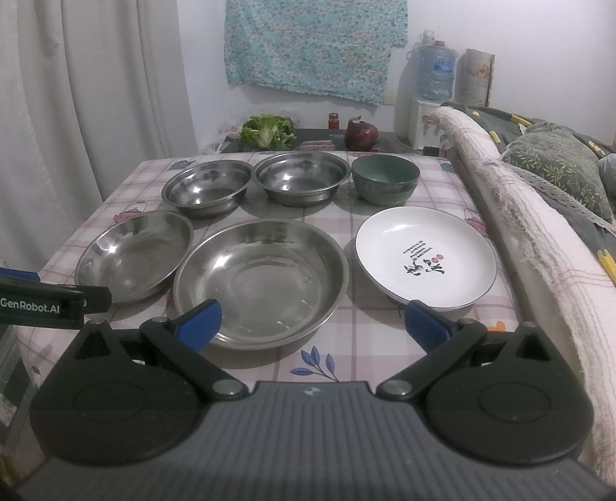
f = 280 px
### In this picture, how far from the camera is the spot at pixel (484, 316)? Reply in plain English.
The spot at pixel (484, 316) sits about 0.28 metres away.

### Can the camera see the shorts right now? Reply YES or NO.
NO

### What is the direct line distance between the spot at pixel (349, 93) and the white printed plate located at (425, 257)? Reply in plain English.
It's about 1.95 metres.

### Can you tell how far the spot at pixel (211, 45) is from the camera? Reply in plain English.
It's roughly 1.68 metres from the lens.

